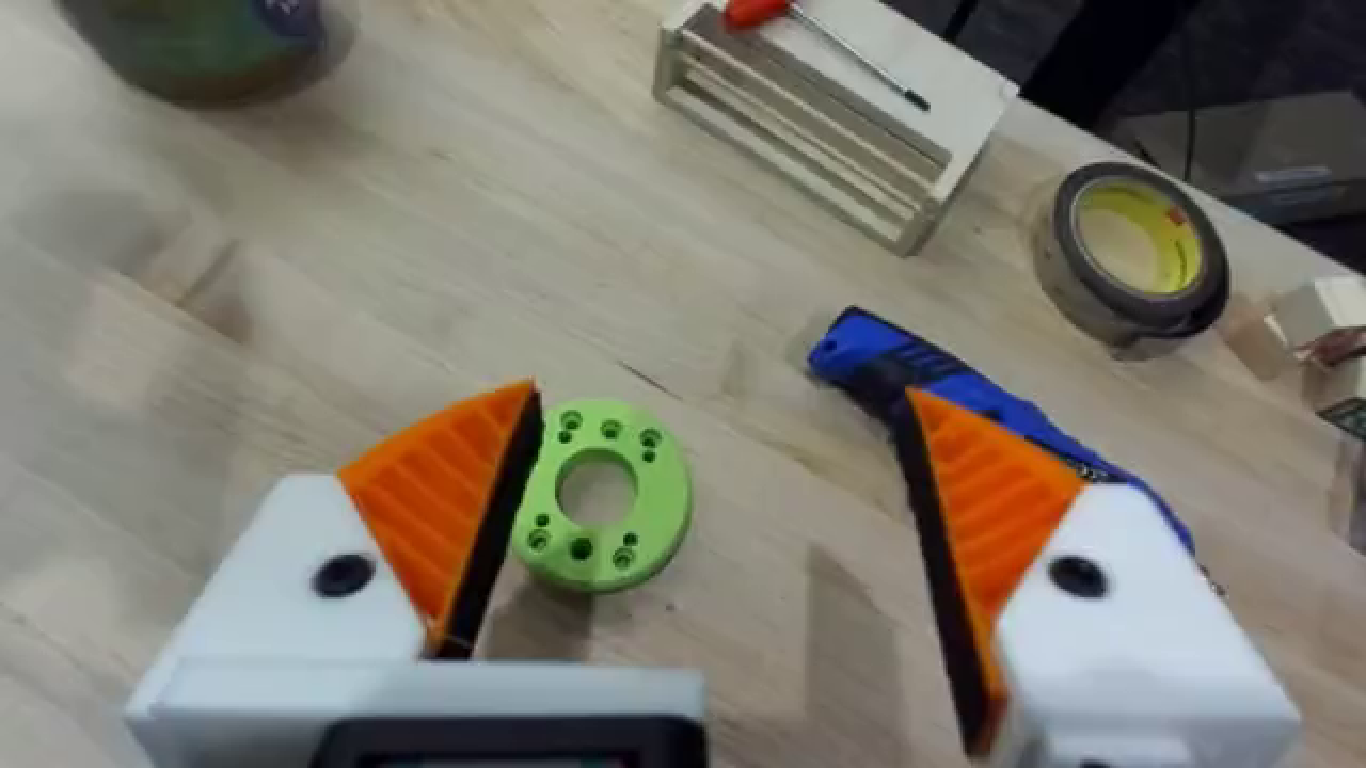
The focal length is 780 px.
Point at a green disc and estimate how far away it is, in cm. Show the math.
Pixel: (594, 557)
Endpoints: (582, 589), (636, 409)
Span in the image = √((636 − 582)² + (589 − 409)²) = 188 px
True span ≈ 8.6 cm
Distance from the camera = focal length × true span ÷ span in the image = 780 × 8.6 ÷ 188 = 35.7 cm
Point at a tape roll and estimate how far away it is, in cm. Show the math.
Pixel: (1132, 259)
Endpoints: (1059, 188), (1200, 329)
Span in the image = √((1200 − 1059)² + (329 − 188)²) = 199 px
True span ≈ 11.2 cm
Distance from the camera = focal length × true span ÷ span in the image = 780 × 11.2 ÷ 199 = 43.9 cm
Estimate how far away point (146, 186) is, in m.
0.402
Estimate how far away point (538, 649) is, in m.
0.341
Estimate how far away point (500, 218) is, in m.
0.426
